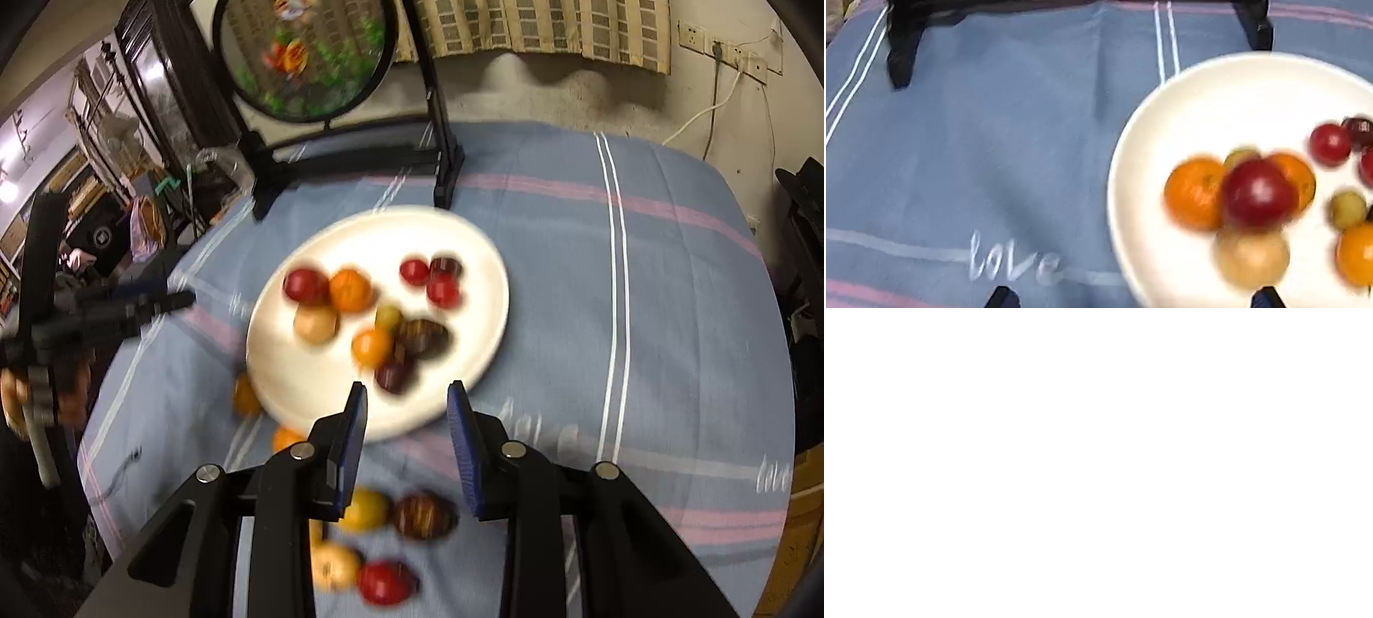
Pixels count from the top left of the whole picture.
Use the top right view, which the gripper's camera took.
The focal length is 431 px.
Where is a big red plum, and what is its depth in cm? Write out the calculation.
Location: (1258, 192)
Edges: (1258, 155), (1258, 229)
Apparent size = 229 - 155 = 74 px
Real size ≈ 3.8 cm
Distance from the camera = focal length · real size / apparent size = 431 · 3.8 / 74 = 22.1 cm
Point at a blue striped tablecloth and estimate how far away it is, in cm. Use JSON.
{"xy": [994, 158], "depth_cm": 29.5}
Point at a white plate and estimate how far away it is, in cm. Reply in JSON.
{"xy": [1204, 102], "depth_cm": 30.7}
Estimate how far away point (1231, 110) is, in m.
0.311
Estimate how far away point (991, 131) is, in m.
0.309
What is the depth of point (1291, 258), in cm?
25.4
